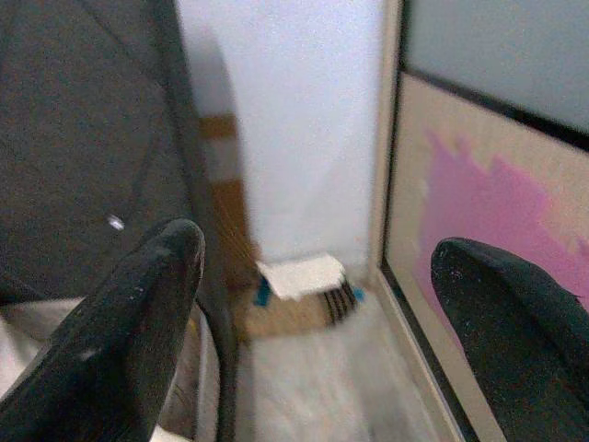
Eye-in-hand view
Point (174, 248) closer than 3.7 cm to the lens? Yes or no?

no

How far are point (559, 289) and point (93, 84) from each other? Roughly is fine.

roughly 58 cm

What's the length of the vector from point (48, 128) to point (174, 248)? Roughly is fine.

roughly 56 cm

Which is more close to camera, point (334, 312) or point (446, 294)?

point (446, 294)

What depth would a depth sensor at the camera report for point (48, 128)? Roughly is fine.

roughly 52 cm

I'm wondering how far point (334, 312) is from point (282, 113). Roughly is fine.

roughly 54 cm

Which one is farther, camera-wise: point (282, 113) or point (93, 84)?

point (282, 113)

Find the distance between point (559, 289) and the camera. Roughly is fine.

roughly 7 cm

